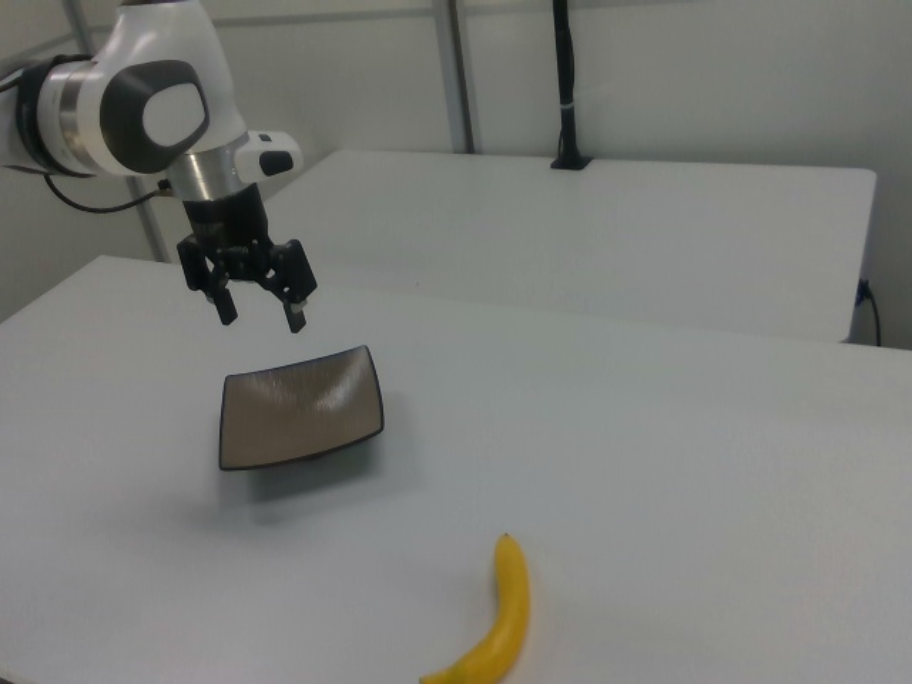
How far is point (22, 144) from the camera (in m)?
0.744
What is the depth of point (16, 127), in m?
0.736
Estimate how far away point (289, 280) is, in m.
0.888
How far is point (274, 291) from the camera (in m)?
0.907
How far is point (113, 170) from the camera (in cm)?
73.5
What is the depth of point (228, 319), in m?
0.973
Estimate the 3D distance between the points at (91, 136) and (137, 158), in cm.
3.8
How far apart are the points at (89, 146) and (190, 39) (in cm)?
13.4
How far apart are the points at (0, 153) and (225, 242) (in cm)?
21.2
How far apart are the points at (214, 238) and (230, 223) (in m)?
0.024
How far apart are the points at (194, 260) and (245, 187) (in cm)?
11.3
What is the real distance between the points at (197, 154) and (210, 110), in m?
0.043
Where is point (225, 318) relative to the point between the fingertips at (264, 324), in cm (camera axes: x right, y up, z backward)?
-4.5, 0.7, -0.7
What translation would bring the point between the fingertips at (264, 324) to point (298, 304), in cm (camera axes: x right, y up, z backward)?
4.5, 2.1, 3.6
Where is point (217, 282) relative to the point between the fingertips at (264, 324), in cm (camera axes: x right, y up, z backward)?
-4.3, 4.4, 3.4
